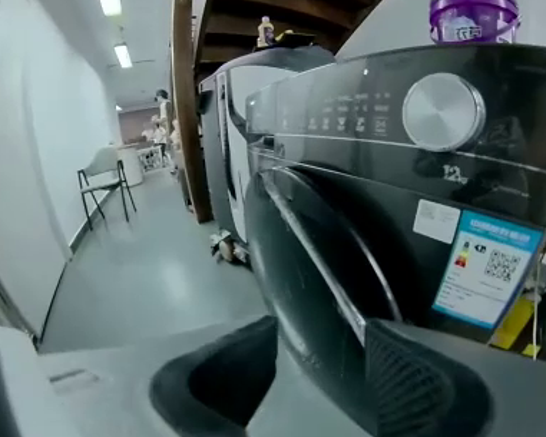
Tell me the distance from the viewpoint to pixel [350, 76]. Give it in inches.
Close to 7.9 in.

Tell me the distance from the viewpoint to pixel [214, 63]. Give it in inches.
Close to 60.4 in.

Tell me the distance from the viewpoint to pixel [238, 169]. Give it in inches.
Close to 35.6 in.

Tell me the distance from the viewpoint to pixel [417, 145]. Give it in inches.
Close to 6.2 in.

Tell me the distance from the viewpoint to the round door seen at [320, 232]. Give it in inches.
Close to 10.1 in.

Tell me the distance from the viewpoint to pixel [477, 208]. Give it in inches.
Close to 4.9 in.

